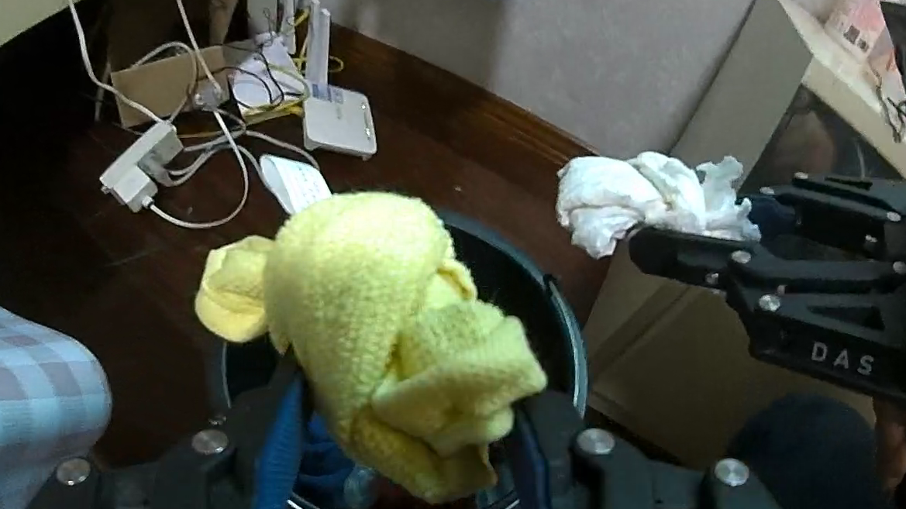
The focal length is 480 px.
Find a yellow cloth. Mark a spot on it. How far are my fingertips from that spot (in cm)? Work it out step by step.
Where the fingertips would meet: at (399, 356), depth ≈ 13.1 cm
Yellow cloth: at (415, 369), depth ≈ 9.3 cm
Forward = object depth - fingertip depth = 9.3 - 13.1 = -3.8 cm
Right of the fingertips ≈ 0.3 cm
Down from the fingertips ≈ -0.7 cm
Straight-line distance = √(forward² + right² + down²) = √((-3.8)² + 0.3² + (-0.7)²) = 3.9 cm
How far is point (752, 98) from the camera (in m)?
0.330
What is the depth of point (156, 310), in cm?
52.8
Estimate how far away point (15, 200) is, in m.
0.577
